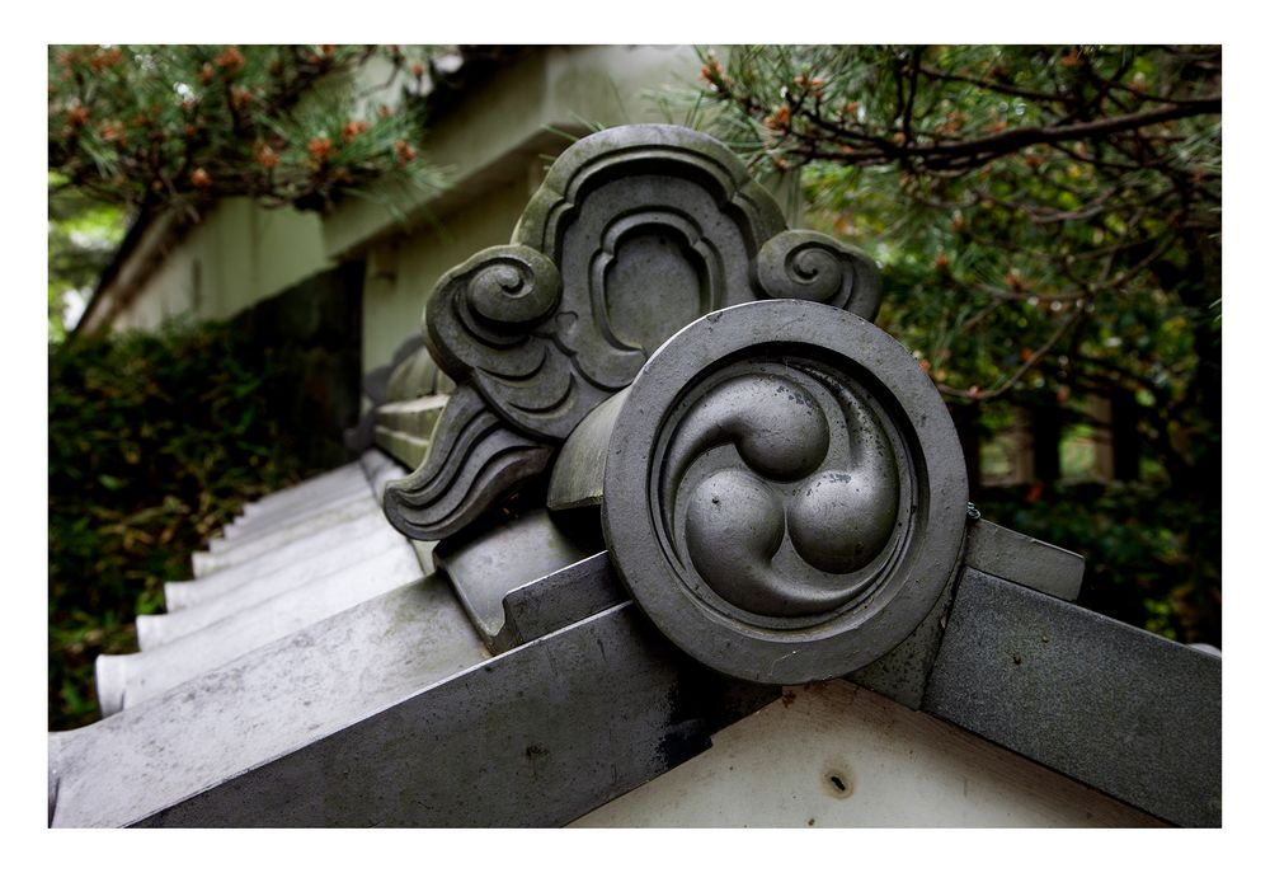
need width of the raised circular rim Roughly 0.162 metres
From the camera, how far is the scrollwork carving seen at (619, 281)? Roughly 0.774 metres
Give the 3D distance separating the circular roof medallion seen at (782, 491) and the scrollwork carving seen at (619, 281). Roughly 0.167 metres
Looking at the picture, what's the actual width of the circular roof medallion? Roughly 0.162 metres
